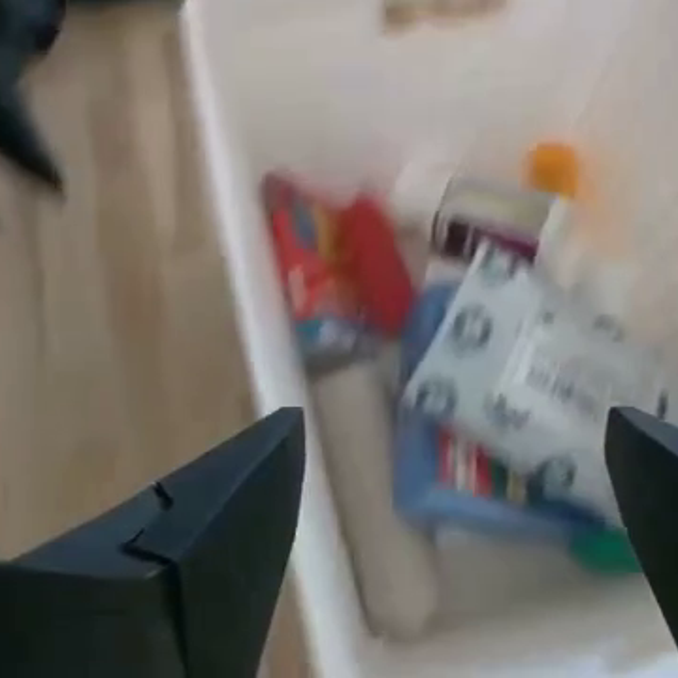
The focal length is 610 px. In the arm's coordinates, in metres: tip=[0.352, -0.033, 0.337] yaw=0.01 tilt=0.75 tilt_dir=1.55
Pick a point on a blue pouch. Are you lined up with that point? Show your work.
Blue pouch: pixel (445, 473)
Spot straight below the gripper: (416, 552)
Error right in the picture: about 0.016 m
Error up in the picture: about 0.043 m
Picture right, in the arm's axes = (cos(yaw), sin(yaw)) = (cos(0.01), sin(0.01)) = (1.000, 0.010)
Picture up, in the arm's axes = (-sin(yaw), cos(yaw)) = (-0.010, 1.000)
Move = error right * picture right + error up * picture up = 0.016 * (1.000, 0.010) + 0.043 * (-0.010, 1.000) = (0.016, 0.043) m
Goal = tip + move = (0.352, -0.033) + (0.016, 0.043) = (0.368, 0.010) m
Length of the move = sqrt(0.016^2 + 0.043^2) = 0.046 m
Lined up (within 0.02 m)? 0.046 >= 0.02, so no
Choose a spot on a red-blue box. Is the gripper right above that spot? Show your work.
Red-blue box: pixel (332, 274)
Spot straight below the gripper: (416, 552)
Error right in the picture: about -0.064 m
Error up in the picture: about 0.200 m
Picture right, in the arm's axes = (cos(yaw), sin(yaw)) = (cos(0.01), sin(0.01)) = (1.000, 0.010)
Picture up, in the arm's axes = (-sin(yaw), cos(yaw)) = (-0.010, 1.000)
Move = error right * picture right + error up * picture up = -0.064 * (1.000, 0.010) + 0.200 * (-0.010, 1.000) = (-0.066, 0.199) m
Goal = tip + move = (0.352, -0.033) + (-0.066, 0.199) = (0.286, 0.166) m
Length of the move = sqrt((-0.066)^2 + 0.199^2) = 0.210 m
Lined up (within 0.02 m)? 0.210 >= 0.02, so no
